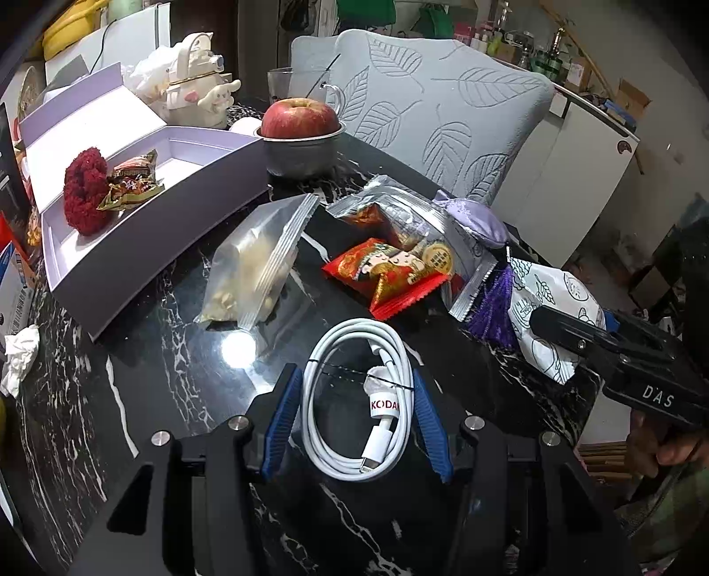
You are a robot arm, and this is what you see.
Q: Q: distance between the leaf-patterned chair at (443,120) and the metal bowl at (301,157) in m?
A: 0.278m
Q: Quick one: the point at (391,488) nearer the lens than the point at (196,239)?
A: yes
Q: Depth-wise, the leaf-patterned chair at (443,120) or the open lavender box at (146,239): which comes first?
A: the open lavender box
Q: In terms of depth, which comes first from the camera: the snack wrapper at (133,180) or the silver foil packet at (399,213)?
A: the silver foil packet
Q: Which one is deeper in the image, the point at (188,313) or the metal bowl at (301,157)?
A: the metal bowl at (301,157)
